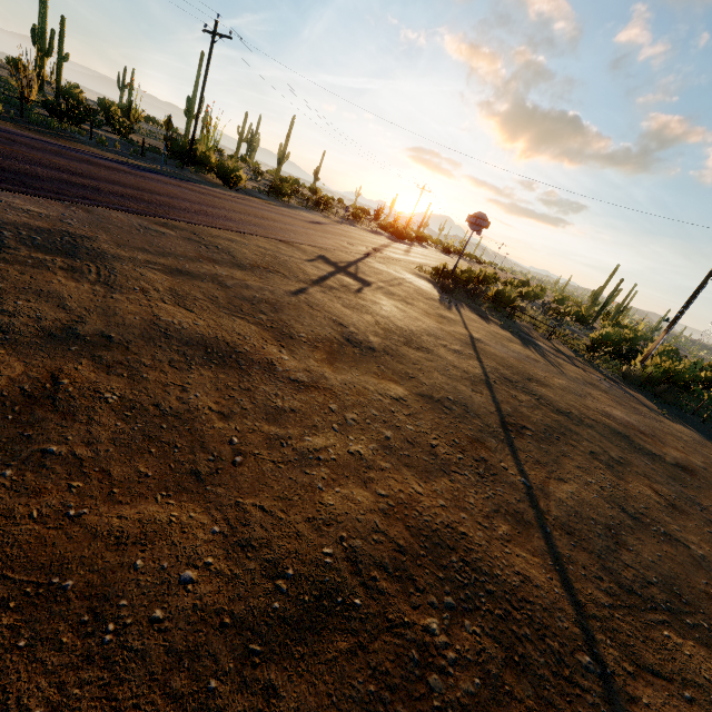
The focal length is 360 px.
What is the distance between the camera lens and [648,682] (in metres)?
3.32

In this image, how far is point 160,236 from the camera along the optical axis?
8.44 meters

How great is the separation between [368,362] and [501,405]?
321 cm

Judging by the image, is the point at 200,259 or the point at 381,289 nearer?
the point at 200,259

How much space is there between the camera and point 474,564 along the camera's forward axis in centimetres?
369

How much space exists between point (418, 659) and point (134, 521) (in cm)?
239

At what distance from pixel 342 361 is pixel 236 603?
461 centimetres

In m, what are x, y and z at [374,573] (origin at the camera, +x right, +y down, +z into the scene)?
(0.16, 1.92, 3.15)

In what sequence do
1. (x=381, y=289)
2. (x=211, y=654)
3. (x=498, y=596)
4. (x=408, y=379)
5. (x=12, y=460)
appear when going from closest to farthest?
(x=211, y=654), (x=12, y=460), (x=498, y=596), (x=408, y=379), (x=381, y=289)

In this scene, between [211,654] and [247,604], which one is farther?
[247,604]

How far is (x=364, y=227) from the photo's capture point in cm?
4228

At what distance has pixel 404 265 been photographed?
23984 millimetres

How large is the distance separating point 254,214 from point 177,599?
674 inches

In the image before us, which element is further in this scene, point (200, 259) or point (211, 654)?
point (200, 259)

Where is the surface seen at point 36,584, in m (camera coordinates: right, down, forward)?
(-1.92, 1.37, 2.14)

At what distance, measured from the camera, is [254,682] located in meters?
2.20

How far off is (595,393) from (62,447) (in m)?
14.9

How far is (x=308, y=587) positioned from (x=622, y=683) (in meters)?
3.00

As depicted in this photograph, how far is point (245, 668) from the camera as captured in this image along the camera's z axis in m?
2.23

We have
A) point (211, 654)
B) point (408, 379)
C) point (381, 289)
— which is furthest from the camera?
point (381, 289)

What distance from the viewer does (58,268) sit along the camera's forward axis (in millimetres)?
5230

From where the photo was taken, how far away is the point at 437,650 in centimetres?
280

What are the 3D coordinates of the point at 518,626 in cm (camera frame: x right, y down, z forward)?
(150, 250, 328)
